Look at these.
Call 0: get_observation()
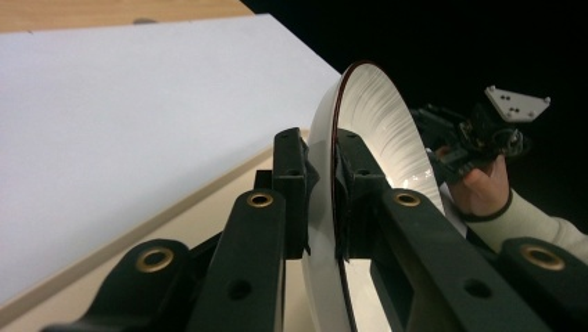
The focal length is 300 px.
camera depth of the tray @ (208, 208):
25.8 centimetres
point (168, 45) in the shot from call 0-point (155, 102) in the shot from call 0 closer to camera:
Point (155, 102) in the shot from call 0
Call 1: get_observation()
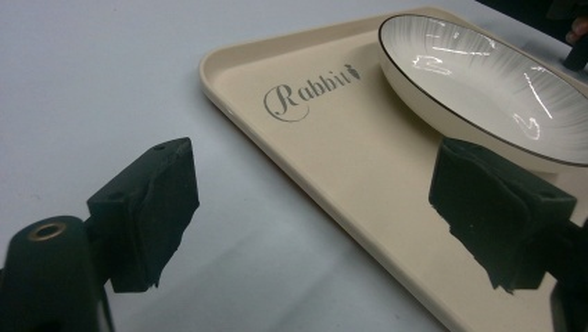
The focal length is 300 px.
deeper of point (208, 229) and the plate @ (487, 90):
The plate @ (487, 90)
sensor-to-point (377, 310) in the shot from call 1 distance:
11.8 centimetres
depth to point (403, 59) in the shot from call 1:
27.3 centimetres
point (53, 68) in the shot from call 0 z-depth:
27.7 centimetres
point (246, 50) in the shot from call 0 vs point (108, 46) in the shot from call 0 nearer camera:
Point (108, 46) in the shot from call 0
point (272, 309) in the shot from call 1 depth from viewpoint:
10.8 centimetres
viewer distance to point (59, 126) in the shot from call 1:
13.4 centimetres
